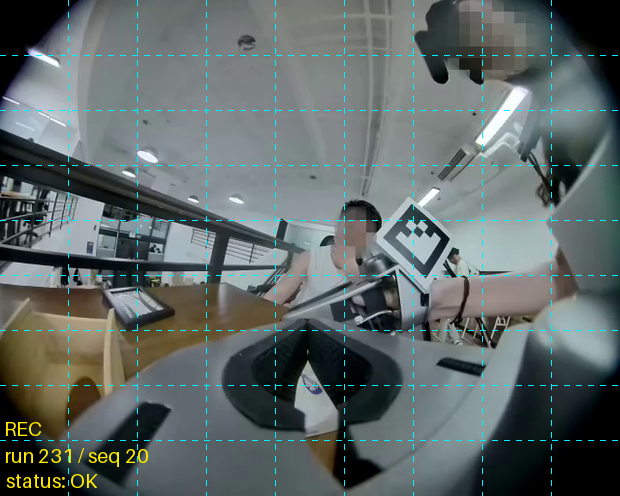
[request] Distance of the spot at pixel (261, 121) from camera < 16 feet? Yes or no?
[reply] Yes
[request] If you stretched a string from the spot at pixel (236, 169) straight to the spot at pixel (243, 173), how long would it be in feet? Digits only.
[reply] 1.0
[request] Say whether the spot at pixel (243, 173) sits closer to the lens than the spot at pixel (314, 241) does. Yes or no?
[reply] Yes
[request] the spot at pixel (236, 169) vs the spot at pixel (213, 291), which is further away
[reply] spot at pixel (236, 169)
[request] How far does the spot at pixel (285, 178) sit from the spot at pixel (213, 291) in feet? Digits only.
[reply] 15.7
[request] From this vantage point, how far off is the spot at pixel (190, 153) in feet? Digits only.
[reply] 11.1
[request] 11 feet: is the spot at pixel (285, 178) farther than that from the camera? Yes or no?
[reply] Yes
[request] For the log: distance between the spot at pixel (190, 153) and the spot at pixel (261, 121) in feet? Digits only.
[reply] 9.6
